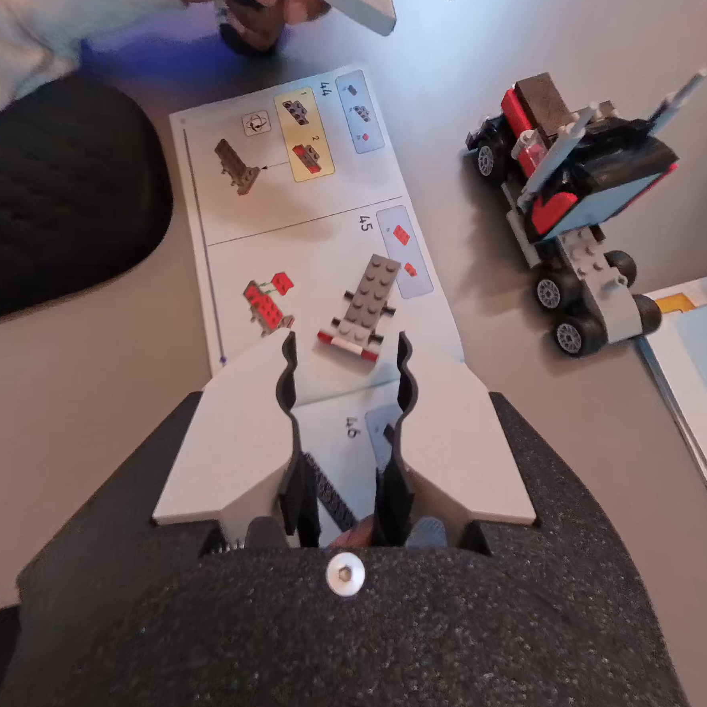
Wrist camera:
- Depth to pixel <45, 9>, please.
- I'd estimate 0.165 meters.
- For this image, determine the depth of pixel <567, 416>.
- Depth: 0.159 meters.
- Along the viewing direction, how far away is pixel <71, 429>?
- Estimated at 0.167 meters.
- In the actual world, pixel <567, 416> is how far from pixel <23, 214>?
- It's about 0.300 meters.
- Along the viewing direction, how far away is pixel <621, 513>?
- Its depth is about 0.150 meters.
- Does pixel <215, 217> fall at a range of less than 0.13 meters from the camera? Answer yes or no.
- No
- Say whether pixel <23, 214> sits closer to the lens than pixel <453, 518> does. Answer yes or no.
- No
